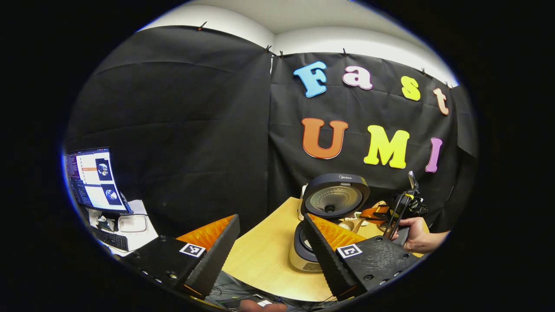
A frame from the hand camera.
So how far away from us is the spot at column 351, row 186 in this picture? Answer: about 342 mm
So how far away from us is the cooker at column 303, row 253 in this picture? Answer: about 297 mm
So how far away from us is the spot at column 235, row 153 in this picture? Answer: about 846 mm
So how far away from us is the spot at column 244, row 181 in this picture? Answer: about 934 mm
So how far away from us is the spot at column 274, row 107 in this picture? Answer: about 994 mm
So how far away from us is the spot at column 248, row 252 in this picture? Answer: about 400 mm
